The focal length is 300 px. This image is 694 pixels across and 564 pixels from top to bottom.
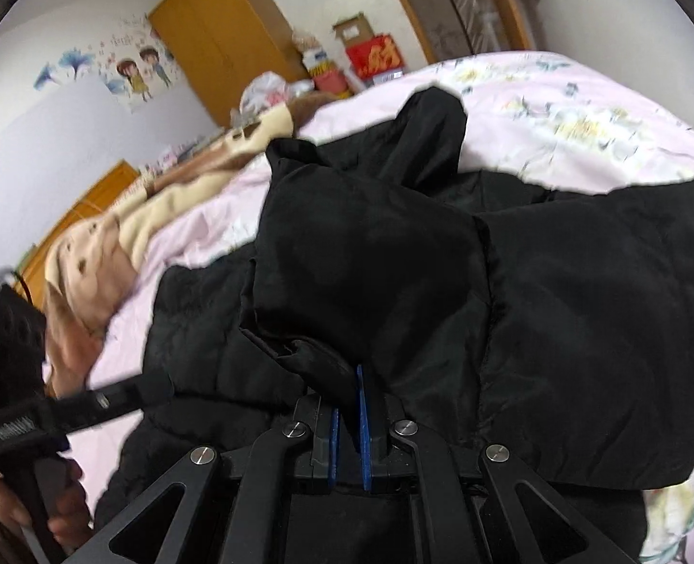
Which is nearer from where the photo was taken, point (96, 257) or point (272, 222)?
point (272, 222)

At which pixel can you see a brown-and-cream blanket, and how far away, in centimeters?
(107, 234), 61.0 centimeters

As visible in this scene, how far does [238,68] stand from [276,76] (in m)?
0.571

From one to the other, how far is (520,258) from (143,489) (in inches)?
15.11

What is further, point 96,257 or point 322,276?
point 96,257

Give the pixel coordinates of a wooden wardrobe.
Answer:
[223, 38]

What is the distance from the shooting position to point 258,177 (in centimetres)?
71.5

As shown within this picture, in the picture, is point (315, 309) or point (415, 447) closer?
point (415, 447)

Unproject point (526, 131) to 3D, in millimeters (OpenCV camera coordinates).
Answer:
(255, -218, 324)

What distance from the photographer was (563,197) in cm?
19.4

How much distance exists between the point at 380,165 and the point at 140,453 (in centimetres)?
40.9

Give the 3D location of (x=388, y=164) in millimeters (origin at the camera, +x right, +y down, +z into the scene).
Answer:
(41, -117, 276)

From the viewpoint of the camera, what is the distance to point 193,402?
0.816 ft

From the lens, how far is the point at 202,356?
0.250 m

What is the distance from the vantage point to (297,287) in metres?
0.112

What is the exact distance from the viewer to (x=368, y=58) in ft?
6.232

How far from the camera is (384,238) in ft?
0.432

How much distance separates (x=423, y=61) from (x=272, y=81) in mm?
1342

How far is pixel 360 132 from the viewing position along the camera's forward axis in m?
0.432
